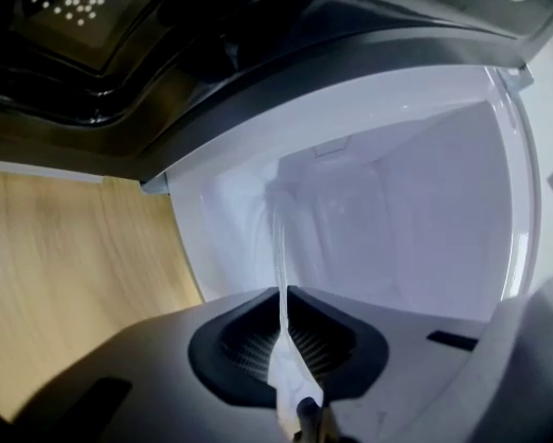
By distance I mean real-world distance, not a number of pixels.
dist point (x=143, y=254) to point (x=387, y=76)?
0.166 m

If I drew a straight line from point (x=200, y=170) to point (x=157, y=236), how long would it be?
0.061 m

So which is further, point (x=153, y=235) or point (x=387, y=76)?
Point (x=153, y=235)

